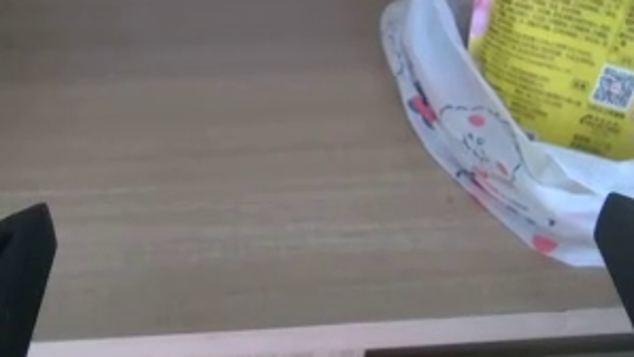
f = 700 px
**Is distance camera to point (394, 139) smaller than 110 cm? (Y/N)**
Y.

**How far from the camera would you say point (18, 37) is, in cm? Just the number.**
58.9

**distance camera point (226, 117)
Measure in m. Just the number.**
0.532

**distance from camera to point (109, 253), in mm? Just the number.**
431

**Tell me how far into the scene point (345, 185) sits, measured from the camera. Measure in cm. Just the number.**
48.8

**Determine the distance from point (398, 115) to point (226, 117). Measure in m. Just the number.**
0.131

